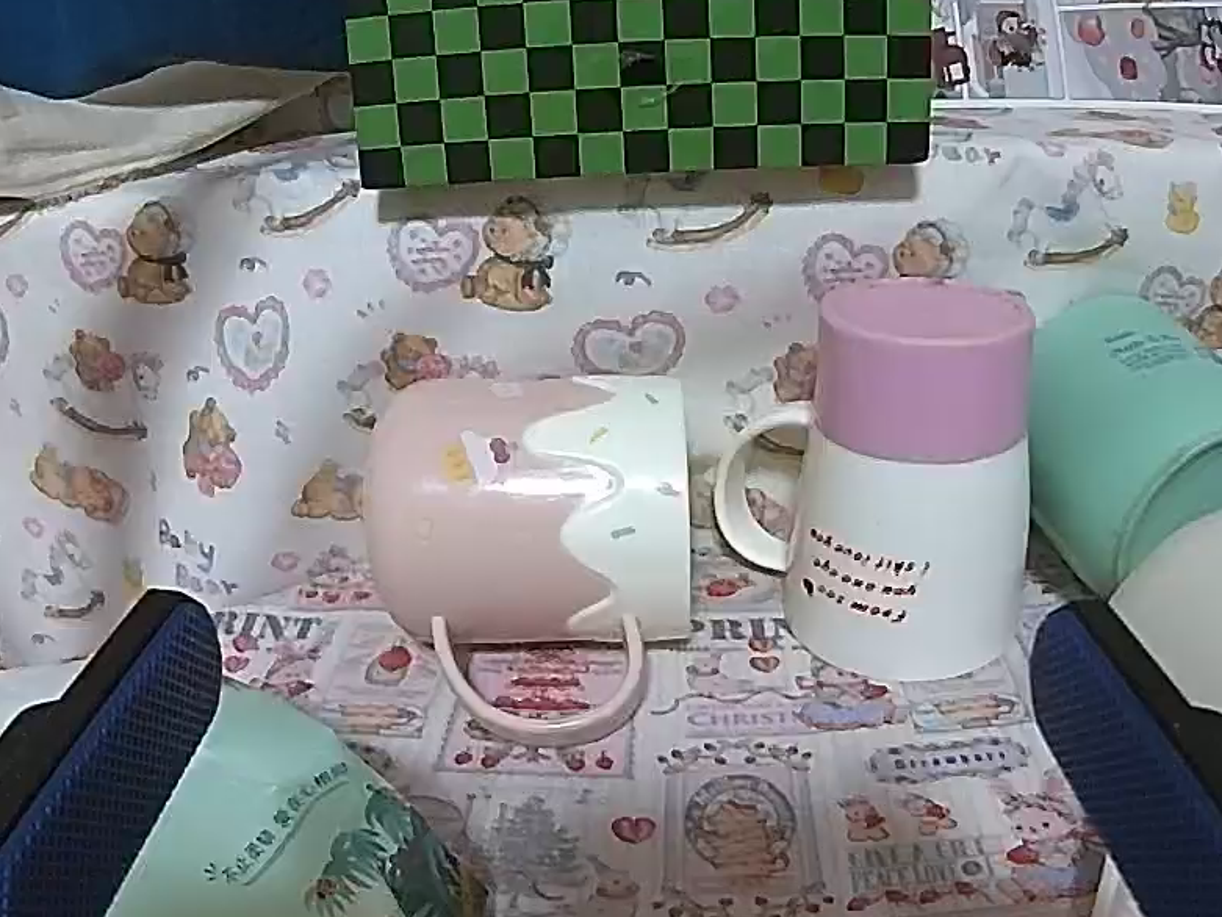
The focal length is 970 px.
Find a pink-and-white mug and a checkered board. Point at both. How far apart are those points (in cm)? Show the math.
Pink-and-white mug: pixel (523, 509), depth ≈ 26.1 cm
Checkered board: pixel (540, 22), depth ≈ 26.9 cm
Offset across the image ≈ 13.8 cm
Depth offset = 26.9 - 26.1 = 0.8 cm
Straight-line distance = √(offset across the image² + depth offset²) = √(13.8² + 0.8²) = 13.8 cm
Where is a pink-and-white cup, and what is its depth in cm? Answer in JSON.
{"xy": [914, 495], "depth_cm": 25.6}
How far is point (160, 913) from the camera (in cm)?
13.5
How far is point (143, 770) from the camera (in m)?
0.084
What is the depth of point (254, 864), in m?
0.155
